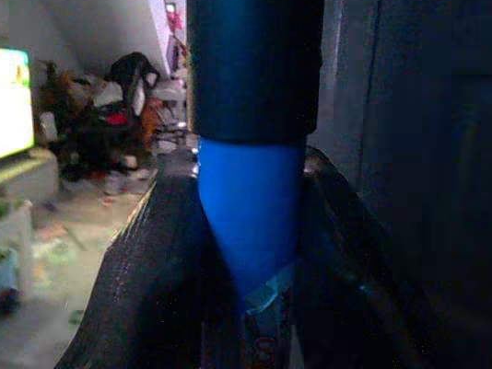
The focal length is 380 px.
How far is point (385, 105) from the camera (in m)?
0.62
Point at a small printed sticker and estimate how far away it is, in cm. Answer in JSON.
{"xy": [266, 332], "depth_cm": 7.3}
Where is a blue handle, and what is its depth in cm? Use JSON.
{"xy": [251, 223], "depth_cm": 6.6}
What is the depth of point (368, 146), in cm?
65.1
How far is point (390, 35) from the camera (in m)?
0.60
